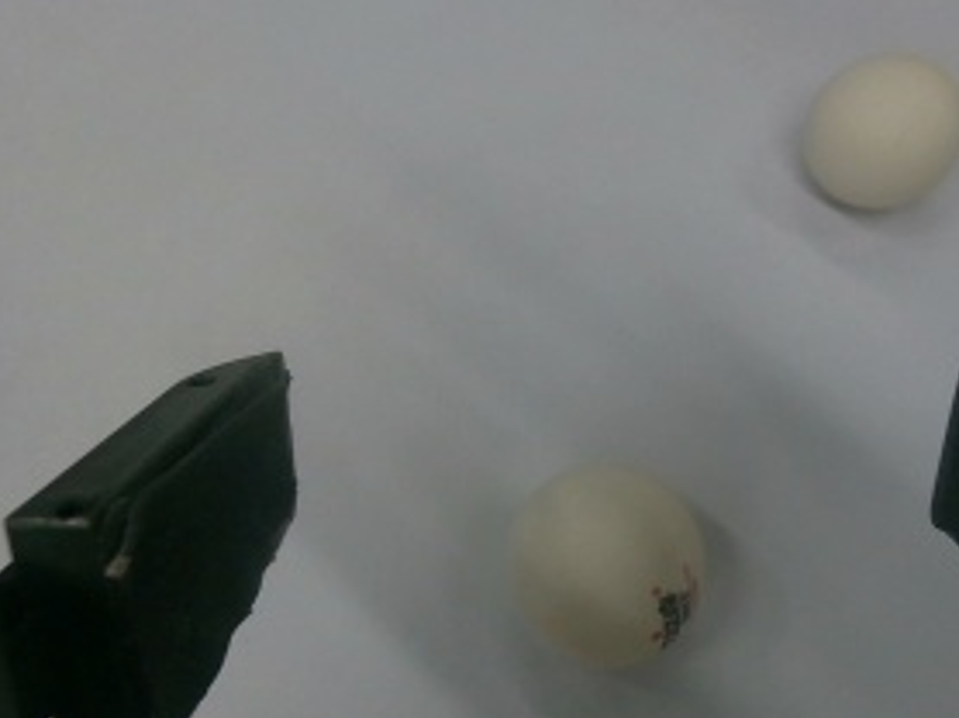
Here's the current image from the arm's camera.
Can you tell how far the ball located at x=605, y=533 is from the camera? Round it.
It's roughly 14 centimeters from the lens.
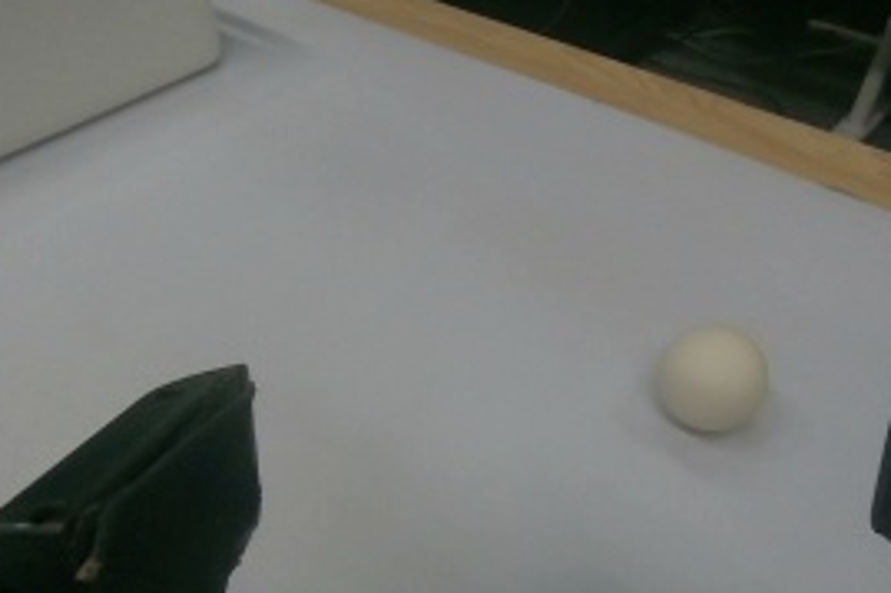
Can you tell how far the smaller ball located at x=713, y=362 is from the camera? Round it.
It's roughly 26 centimeters from the lens.
